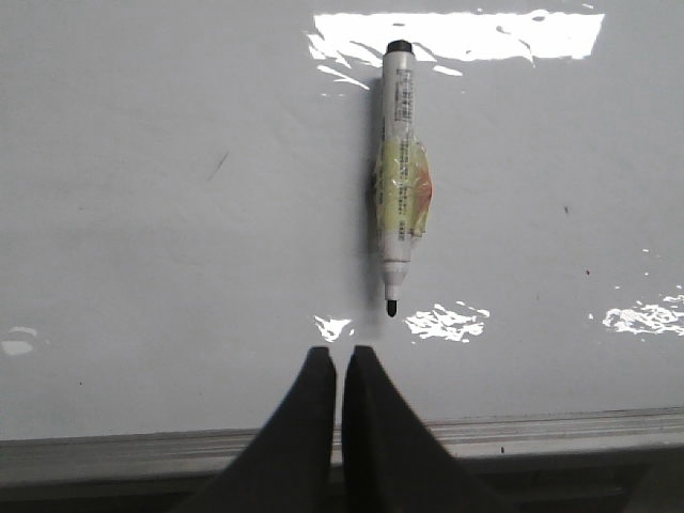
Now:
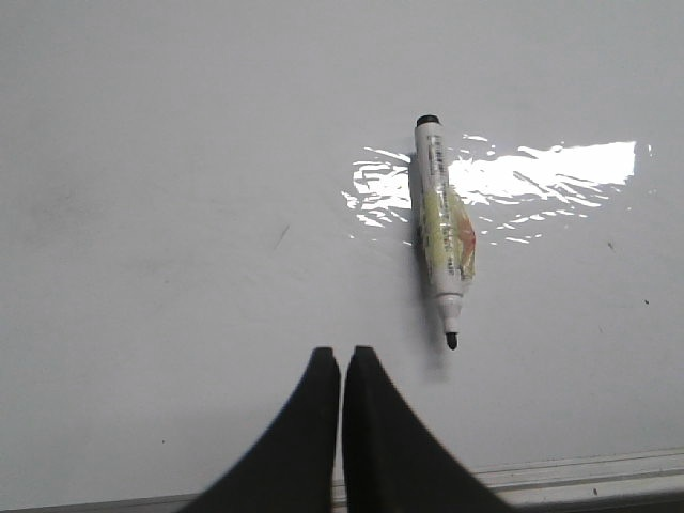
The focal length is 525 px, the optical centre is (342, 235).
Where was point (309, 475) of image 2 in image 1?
on the gripper
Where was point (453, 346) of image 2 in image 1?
[392, 314]
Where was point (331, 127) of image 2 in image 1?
[285, 32]
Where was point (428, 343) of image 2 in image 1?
[367, 299]
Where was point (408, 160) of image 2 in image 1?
[371, 88]
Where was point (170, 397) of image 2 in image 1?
[86, 338]
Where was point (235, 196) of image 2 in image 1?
[163, 109]
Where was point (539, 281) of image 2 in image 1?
[488, 242]
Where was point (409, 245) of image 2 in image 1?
[360, 190]
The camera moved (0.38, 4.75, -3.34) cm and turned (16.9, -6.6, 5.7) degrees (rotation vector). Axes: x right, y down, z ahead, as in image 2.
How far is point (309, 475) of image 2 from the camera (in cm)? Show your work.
Same point in image 1: it moves with the camera, so can't triangulate
Depth ≈ 6.8 cm
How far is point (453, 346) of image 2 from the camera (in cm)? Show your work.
Same point in image 1: (392, 314)
Lens distortion: small
Without the rotation = (392, 314) rotated by (-16.9, 6.6, -5.7) degrees = (479, 479)
Parallax in y = 479 - 346 = 133 px
Pixels from centre = 479 - 235 = 244 px
Depth = (focal length × move down - pixels from centre × move ahead) / parallax = (525 × 4.75 - 244 × (-3.34)) / 133 = (2493.75 - (-814.96)) / 133 = 3308.71 / 133 = 24.9 cm
